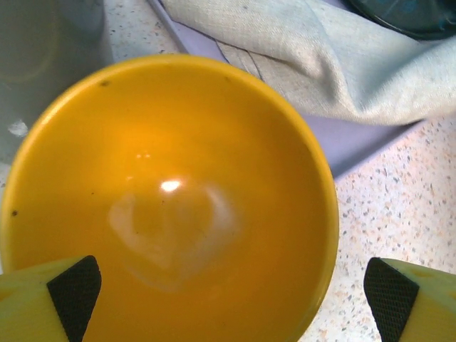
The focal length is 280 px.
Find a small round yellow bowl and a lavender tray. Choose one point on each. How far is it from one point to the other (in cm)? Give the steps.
Small round yellow bowl: at (172, 169), depth ≈ 14.8 cm
Lavender tray: at (352, 142), depth ≈ 19.4 cm
Difference in the image plane ≈ 11.8 cm
Depth difference = 19.4 - 14.8 = 4.6 cm
Distance = √(difference in the image plane² + depth difference²) = √(11.8² + 4.6²) = 12.7 cm
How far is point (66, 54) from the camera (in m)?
0.105
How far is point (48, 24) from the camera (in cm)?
8.9
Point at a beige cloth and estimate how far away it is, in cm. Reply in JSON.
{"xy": [339, 65], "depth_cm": 16.8}
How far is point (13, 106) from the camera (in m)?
0.103
